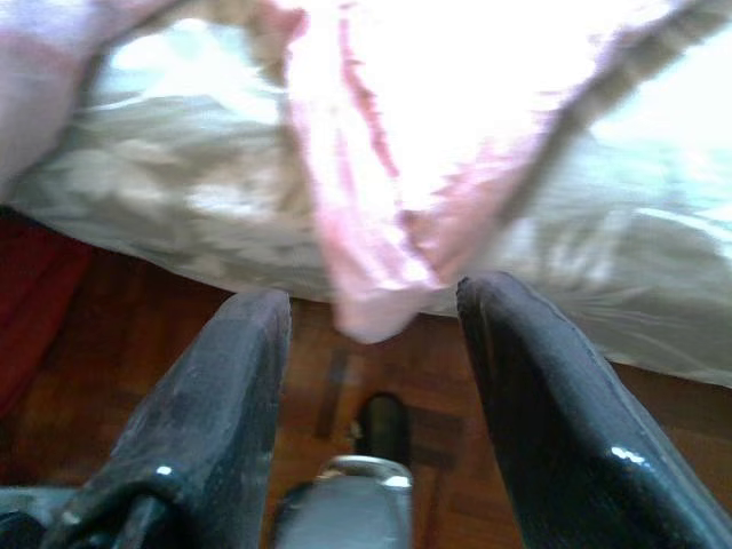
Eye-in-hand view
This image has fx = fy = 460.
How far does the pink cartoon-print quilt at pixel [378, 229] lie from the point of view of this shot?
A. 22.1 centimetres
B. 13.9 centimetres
A. 22.1 centimetres
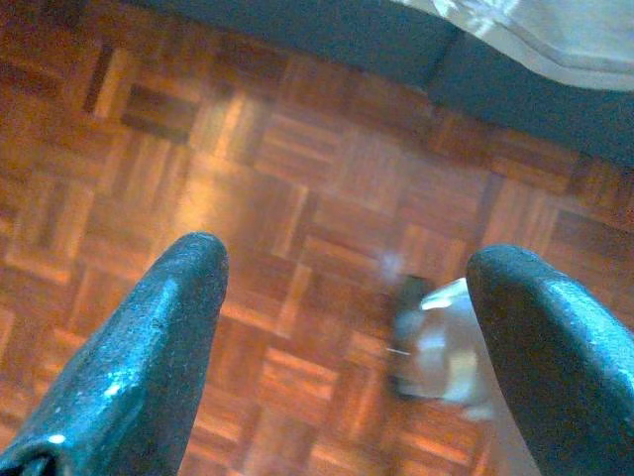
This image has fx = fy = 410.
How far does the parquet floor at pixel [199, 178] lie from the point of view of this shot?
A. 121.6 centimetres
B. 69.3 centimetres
B. 69.3 centimetres
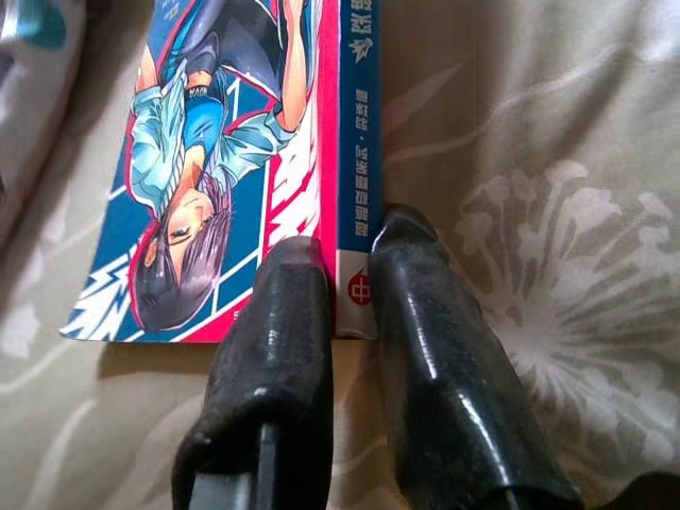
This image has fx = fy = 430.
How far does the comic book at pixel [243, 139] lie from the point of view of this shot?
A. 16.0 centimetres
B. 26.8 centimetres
A. 16.0 centimetres
